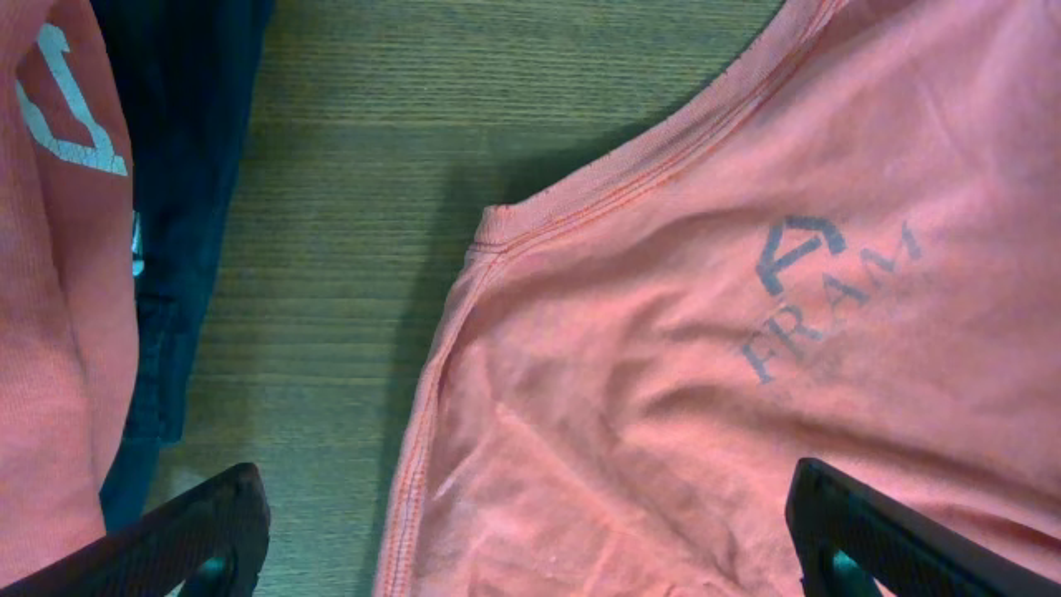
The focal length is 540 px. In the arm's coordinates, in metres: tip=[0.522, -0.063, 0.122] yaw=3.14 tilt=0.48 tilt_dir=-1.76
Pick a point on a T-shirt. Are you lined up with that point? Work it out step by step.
T-shirt: at (765, 299)
Spot straight below the gripper: (499, 387)
Offset right in the image: about 0.114 m
Offset up in the image: about 0.037 m
Image right, in the arm's axes = (cos(yaw), sin(yaw)) = (cos(3.14), sin(3.14)) = (-1.000, 0.002)
Image up, in the arm's axes = (-sin(yaw), cos(yaw)) = (-0.002, -1.000)
Move = offset right * image right + offset up * image up = 0.114 * (-1.000, 0.002) + 0.037 * (-0.002, -1.000) = (-0.114, -0.037) m
Goal = tip + move = (0.522, -0.063) + (-0.114, -0.037) = (0.408, -0.100) m
Distance to move = sqrt((-0.114)^2 + (-0.037)^2) = 0.120 m
Lined up (within 0.02 m)? 0.120 >= 0.02, so no
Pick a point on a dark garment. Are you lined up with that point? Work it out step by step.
Dark garment: at (183, 42)
Spot straight below the gripper: (499, 387)
Offset right in the image: about -0.104 m
Offset up in the image: about 0.117 m
Image right, in the arm's axes = (cos(yaw), sin(yaw)) = (cos(3.14), sin(3.14)) = (-1.000, 0.002)
Image up, in the arm's axes = (-sin(yaw), cos(yaw)) = (-0.002, -1.000)
Move = offset right * image right + offset up * image up = -0.104 * (-1.000, 0.002) + 0.117 * (-0.002, -1.000) = (0.104, -0.117) m
Goal = tip + move = (0.522, -0.063) + (0.104, -0.117) = (0.626, -0.180) m
Distance to move = sqrt(0.104^2 + (-0.117)^2) = 0.157 m
Lined up (within 0.02 m)? 0.157 >= 0.02, so no
